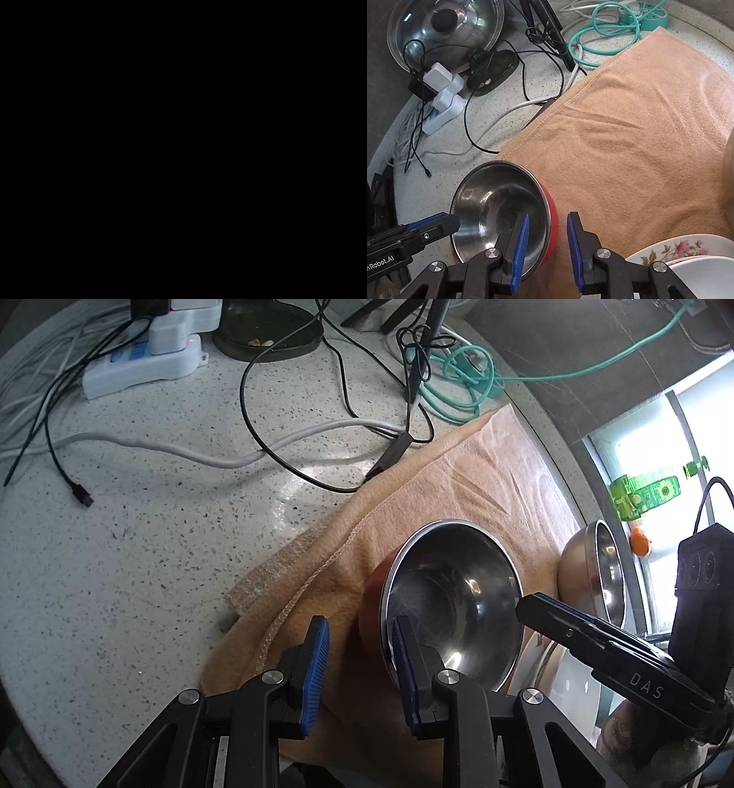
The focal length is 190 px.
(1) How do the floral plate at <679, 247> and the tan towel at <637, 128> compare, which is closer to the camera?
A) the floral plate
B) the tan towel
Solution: A
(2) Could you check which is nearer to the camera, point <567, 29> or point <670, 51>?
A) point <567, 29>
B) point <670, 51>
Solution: B
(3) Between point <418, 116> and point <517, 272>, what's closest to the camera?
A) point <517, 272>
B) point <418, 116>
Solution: A
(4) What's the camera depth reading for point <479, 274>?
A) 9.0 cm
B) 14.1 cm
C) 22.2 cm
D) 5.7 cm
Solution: D
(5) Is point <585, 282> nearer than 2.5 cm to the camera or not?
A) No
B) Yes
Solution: A
